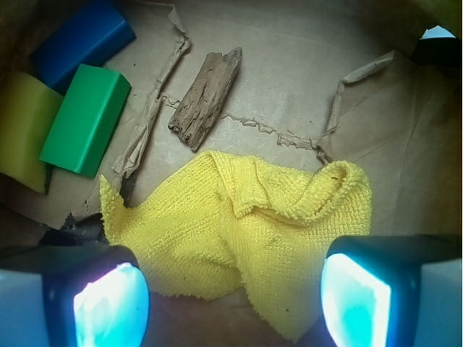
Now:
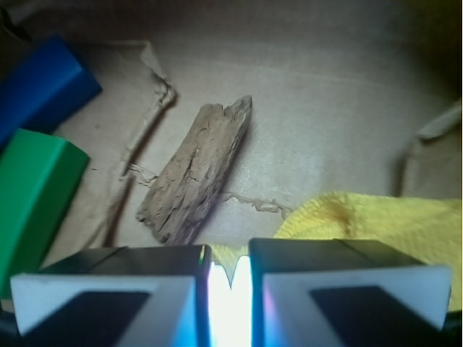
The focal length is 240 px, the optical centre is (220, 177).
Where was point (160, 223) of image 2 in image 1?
[185, 127]
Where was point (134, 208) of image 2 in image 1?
[164, 120]
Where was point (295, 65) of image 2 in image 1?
[275, 27]
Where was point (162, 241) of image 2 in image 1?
[186, 138]
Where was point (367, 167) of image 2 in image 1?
[314, 100]
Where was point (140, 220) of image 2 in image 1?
[170, 127]
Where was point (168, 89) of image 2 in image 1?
[185, 40]
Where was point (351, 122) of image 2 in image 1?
[308, 70]
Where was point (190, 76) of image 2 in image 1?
[200, 31]
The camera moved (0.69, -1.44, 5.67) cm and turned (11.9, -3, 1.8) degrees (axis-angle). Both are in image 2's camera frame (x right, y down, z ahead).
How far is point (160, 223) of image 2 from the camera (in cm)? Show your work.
Match in image 1: (185, 127)
Lens distortion: small
Without the rotation = (185, 127) rotated by (-11.9, 3, -1.8) degrees = (198, 179)
Parallax in y = 179 - 223 = -44 px
Pixels from centre = 179 - 177 = 2 px
Depth = (focal length * move down - pixels from centre * move ahead) / parallax = (240 * (-1.44) - 2 * 5.67) / (-44) = (-345.6 - 11.34) / (-44) = -356.94 / (-44) = 8.1 cm
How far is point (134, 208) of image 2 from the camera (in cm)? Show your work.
Match in image 1: (164, 120)
Lens distortion: small
Without the rotation = (164, 120) rotated by (-11.9, 3, -1.8) degrees = (177, 173)
Parallax in x = 177 - 134 = 43 px
Pixels from centre = 177 - 220 = -43 px
Depth = (focal length * move right - pixels from centre * move ahead) / parallax = (240 * 0.69 - (-43) * 5.67) / 43 = (165.6 - (-243.81)) / 43 = 409.41 / 43 = 9.5 cm
